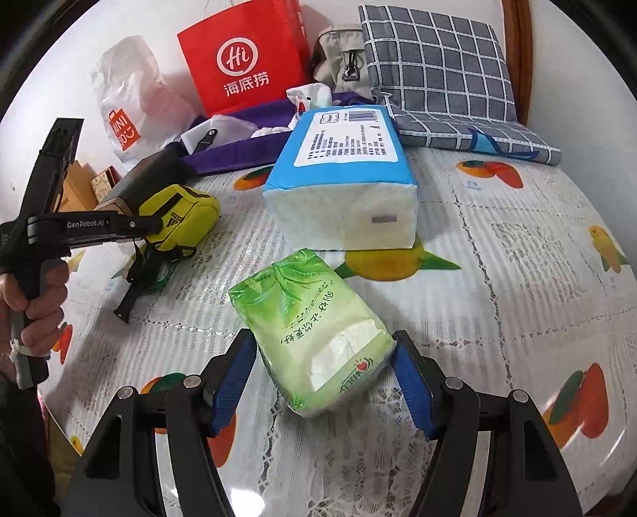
How much distance separates the camera from the spot at [520, 182] (cm)? Return JSON. Answer: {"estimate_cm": 19.1}
what is distance of the spot at [244, 370] to the camera
Use cm. Return JSON. Answer: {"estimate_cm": 9.7}
how much further back is the spot at [414, 163] compared to the spot at [351, 306]
Use cm. Return JSON. Answer: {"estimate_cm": 11.6}
depth from camera for the spot at [470, 356]
Use cm. Return JSON. Answer: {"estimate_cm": 10.8}
What's farther from the viewpoint: the spot at [125, 285] or the spot at [289, 327]? Return JSON. Answer: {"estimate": "spot at [125, 285]"}
